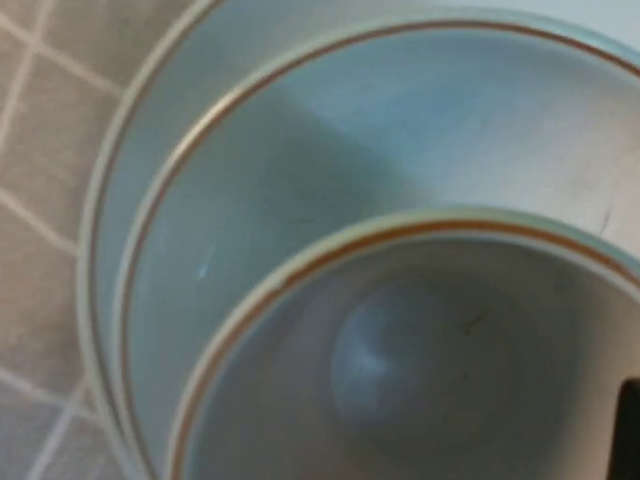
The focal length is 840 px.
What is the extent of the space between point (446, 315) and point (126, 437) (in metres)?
0.09

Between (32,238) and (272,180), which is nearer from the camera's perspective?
(272,180)

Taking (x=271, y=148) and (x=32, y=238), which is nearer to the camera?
(x=271, y=148)

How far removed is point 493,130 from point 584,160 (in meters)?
0.02

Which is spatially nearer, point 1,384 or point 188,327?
point 188,327

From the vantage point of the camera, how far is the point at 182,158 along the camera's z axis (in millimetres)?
204

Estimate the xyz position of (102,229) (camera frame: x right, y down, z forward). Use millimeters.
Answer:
(-54, -3, 216)

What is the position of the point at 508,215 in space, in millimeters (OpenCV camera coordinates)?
(43, -6, 191)

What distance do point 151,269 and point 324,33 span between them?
2.76 inches

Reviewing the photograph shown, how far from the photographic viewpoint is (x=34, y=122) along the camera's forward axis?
221 millimetres

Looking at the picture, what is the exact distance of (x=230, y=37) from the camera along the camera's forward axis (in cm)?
20.1

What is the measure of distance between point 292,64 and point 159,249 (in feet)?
0.18

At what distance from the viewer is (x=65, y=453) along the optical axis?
0.24 meters

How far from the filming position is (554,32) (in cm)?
18.5

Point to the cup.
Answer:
(384, 360)

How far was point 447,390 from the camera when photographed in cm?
18.6

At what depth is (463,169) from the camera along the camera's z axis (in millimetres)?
195

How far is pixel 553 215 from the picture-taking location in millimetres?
191
